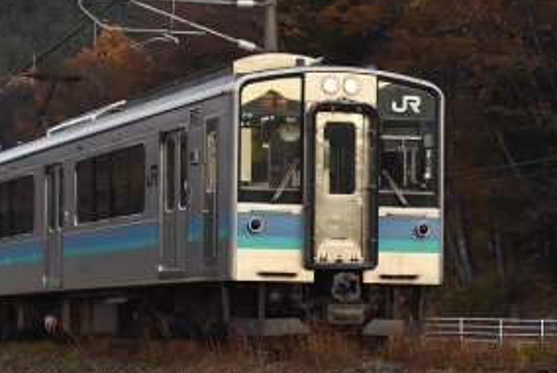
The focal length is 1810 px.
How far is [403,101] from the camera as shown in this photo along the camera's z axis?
19746mm

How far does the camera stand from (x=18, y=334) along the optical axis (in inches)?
1065

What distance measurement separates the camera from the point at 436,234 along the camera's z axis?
19.6 metres

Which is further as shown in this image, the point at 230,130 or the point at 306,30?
the point at 306,30

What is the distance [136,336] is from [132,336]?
0.65 ft

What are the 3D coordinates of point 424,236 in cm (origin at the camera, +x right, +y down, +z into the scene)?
(158, 54, 1957)

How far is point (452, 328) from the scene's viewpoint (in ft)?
121

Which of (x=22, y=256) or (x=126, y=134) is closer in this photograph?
(x=126, y=134)

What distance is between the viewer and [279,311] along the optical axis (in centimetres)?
1934

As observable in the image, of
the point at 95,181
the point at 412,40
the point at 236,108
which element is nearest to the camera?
the point at 236,108

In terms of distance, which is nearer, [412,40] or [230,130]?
[230,130]

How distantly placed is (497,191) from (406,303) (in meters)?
28.9

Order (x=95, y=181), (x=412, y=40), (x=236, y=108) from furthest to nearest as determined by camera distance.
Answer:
(x=412, y=40), (x=95, y=181), (x=236, y=108)

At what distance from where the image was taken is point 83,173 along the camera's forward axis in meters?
22.9

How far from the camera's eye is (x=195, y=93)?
1972cm

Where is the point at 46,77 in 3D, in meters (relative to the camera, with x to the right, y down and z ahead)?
(-4.26, -1.99, 33.01)

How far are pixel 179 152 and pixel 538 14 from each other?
29682mm

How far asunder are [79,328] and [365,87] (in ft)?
22.2

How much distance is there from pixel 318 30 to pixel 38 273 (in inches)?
1170

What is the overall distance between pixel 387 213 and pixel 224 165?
1923 mm

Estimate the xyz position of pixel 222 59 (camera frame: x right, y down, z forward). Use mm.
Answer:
(-1792, -4055, 57804)

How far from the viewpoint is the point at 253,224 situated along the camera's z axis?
1845 centimetres

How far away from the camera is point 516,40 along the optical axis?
158ft
